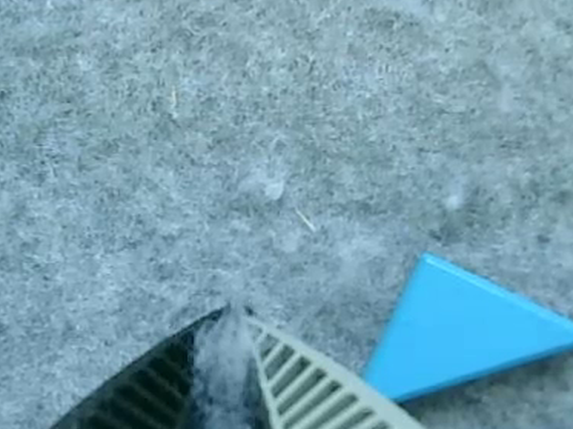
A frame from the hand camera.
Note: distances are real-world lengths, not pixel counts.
<question>What's the straight distance from the spot at pixel (x=142, y=311) over to the spot at pixel (x=326, y=346)?</question>
<answer>approx. 4.0 cm</answer>
<question>Give me the range from the camera to the spot at pixel (x=504, y=8).</question>
<answer>approx. 14.5 cm</answer>
<question>How far away does the spot at pixel (x=142, y=311) sit from the point where this was shot?</question>
<answer>approx. 14.7 cm</answer>
<question>What depth does the camera see the spot at pixel (x=297, y=62) at?</question>
<answer>approx. 15.1 cm</answer>
